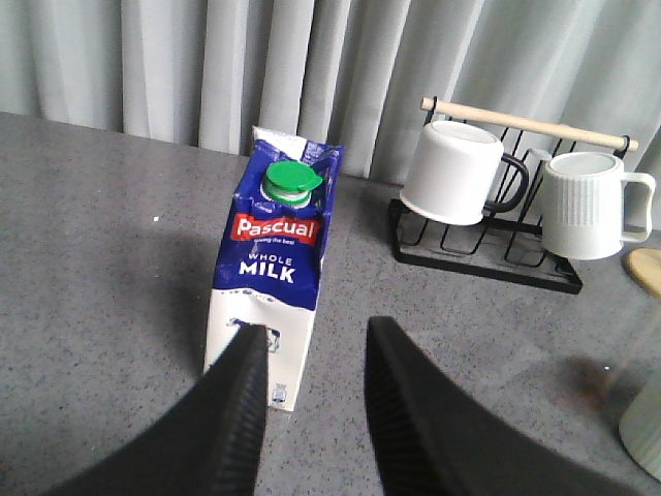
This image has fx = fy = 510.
The breadth of the green cap is about 3.1 cm.
The distance from the camera to the green cap is 30.8 cm.
